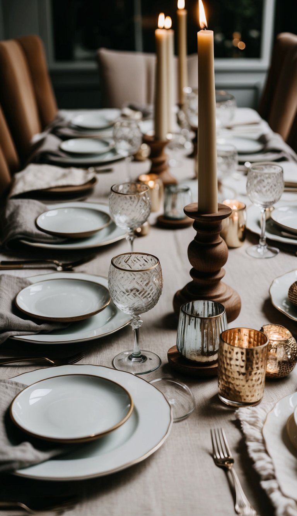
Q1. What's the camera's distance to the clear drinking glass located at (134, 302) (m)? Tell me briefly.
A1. 1.24 m, roughly.

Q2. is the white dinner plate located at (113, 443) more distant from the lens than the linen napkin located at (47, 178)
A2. no

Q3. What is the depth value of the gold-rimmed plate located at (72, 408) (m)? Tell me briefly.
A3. The camera is 1.15 m from the gold-rimmed plate located at (72, 408).

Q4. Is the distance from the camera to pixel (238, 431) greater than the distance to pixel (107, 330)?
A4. no

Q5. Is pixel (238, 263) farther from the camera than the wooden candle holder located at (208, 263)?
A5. yes

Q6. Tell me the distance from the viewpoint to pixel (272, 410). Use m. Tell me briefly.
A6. 1.15 m from the camera.

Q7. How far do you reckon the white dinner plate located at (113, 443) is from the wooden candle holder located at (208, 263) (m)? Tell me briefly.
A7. About 0.38 m, straight-line.

